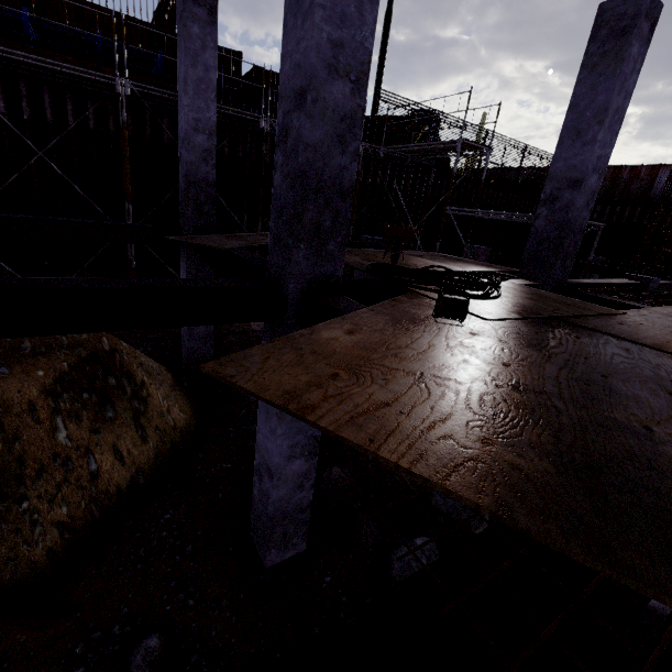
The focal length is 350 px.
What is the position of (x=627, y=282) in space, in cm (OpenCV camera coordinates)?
(709, -131, 869)

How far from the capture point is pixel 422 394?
5.56ft

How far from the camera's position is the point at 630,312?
4423mm

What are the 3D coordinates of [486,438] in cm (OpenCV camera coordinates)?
(60, 41, 141)

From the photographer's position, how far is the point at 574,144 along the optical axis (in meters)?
5.69

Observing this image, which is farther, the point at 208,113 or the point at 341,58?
the point at 208,113

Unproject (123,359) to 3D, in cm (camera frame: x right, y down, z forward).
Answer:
(-366, 40, 601)

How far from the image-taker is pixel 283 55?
126 inches

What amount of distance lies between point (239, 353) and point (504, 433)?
1.30 metres

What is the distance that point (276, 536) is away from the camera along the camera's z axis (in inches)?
183

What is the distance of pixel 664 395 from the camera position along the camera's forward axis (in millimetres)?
2081

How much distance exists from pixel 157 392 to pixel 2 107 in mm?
9390

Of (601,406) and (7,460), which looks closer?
(601,406)

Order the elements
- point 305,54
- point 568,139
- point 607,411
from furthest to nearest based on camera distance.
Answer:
point 568,139, point 305,54, point 607,411

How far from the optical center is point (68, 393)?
5.12 metres

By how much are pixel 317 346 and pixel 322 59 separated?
2.47 m

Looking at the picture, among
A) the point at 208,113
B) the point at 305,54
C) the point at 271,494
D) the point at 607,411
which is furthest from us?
the point at 208,113

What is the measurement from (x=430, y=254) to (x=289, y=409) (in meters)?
8.07

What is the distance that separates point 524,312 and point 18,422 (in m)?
6.26

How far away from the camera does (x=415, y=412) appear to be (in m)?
1.52

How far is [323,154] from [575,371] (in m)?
2.64

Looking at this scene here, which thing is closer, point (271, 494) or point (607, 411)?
point (607, 411)

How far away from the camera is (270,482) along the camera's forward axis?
4.36 meters
